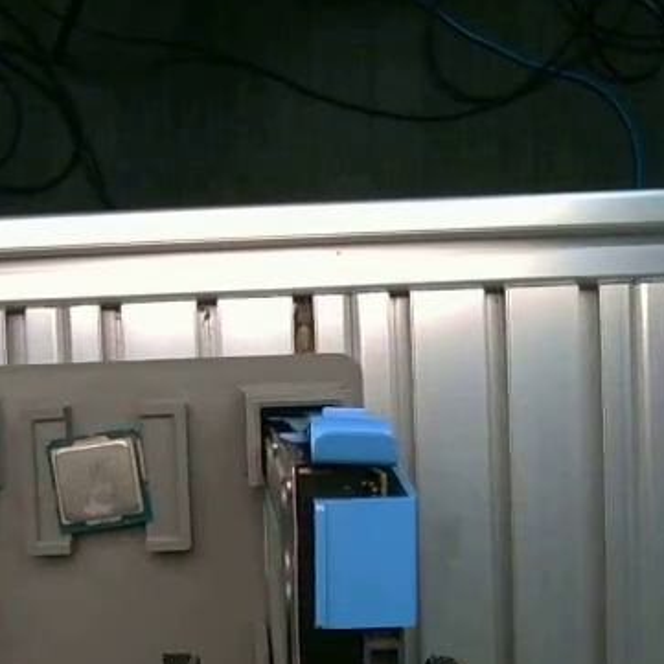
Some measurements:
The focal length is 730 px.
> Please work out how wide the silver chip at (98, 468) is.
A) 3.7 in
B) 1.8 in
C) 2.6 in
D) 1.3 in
D)
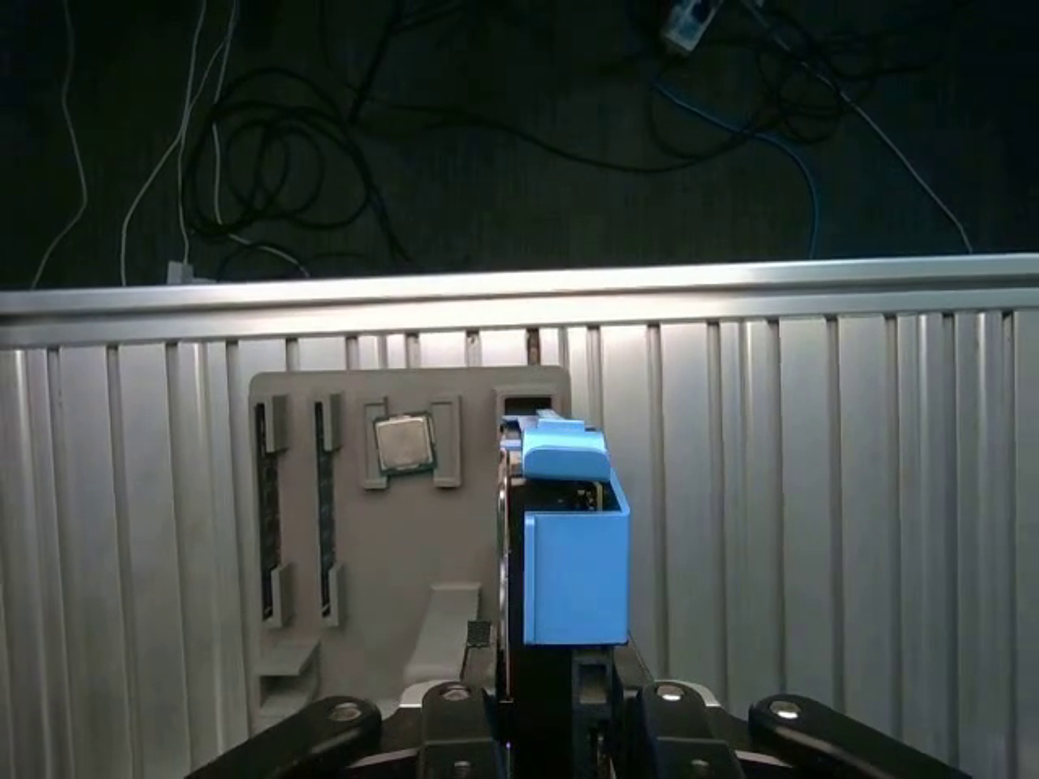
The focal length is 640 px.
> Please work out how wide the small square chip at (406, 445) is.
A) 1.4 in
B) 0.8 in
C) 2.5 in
A)
